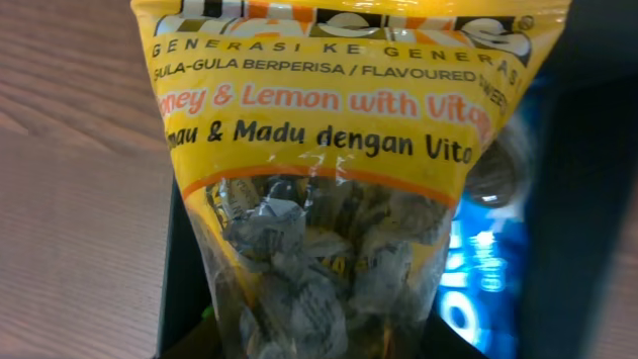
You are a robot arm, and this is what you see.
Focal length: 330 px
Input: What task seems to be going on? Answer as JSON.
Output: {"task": "moving a packet of sweets into or out of a dark box"}
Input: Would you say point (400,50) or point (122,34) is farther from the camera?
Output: point (122,34)
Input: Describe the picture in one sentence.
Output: A yellow and clear packet of honey and lemon sweets is close to the camera, above a dark box with a blue item inside, on a brown wooden surface.
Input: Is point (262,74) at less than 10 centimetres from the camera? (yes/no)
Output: yes
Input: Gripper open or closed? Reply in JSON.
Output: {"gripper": "can't tell"}
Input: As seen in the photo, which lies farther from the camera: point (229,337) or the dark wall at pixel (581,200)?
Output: the dark wall at pixel (581,200)
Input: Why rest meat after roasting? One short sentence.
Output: Resting lets the juices settle so the meat stays moist when cut.
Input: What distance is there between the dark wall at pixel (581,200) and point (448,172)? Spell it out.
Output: thirteen centimetres
